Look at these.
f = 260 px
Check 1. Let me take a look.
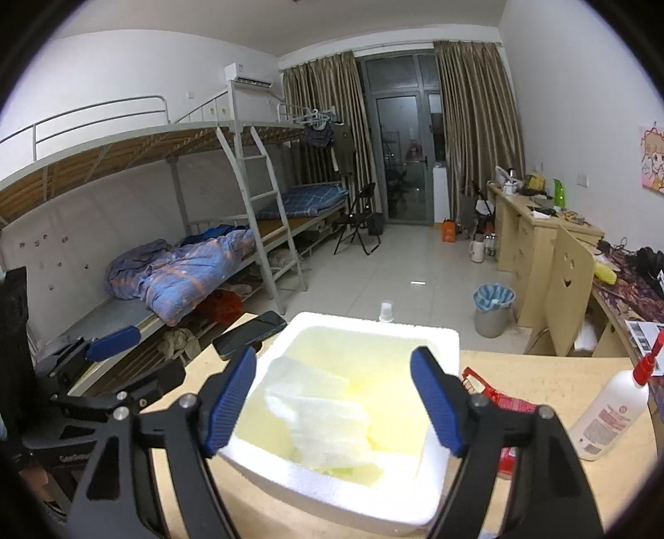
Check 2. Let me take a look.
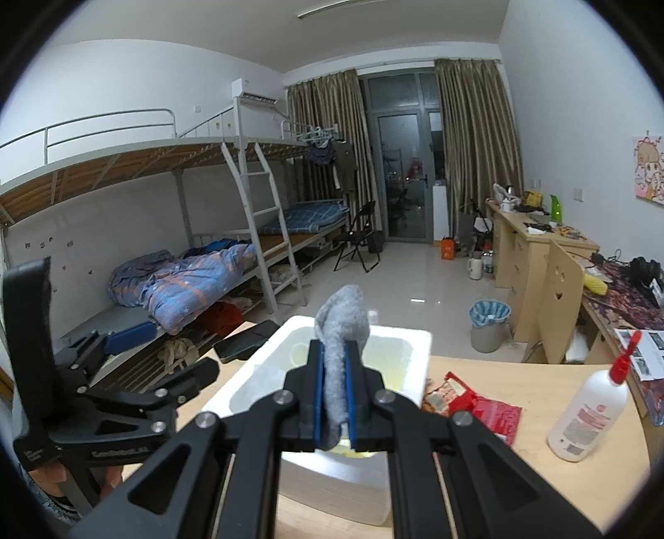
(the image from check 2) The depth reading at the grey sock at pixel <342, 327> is thirteen centimetres.
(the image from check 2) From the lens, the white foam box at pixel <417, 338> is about twenty-five centimetres away.
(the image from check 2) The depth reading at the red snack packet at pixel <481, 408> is twenty-seven centimetres.
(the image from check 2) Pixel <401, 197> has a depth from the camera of three hundred fifty centimetres.
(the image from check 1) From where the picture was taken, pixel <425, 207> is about three hundred thirty-nine centimetres away.
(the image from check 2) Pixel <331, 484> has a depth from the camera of fourteen centimetres.
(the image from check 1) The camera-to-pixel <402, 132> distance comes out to three hundred two centimetres.
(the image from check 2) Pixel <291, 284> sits two hundred sixty-five centimetres from the camera.
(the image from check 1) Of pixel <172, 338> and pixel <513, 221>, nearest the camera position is pixel <172, 338>.
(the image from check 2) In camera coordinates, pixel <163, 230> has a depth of two hundred two centimetres.
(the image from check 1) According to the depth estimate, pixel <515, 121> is two hundred seven centimetres from the camera.
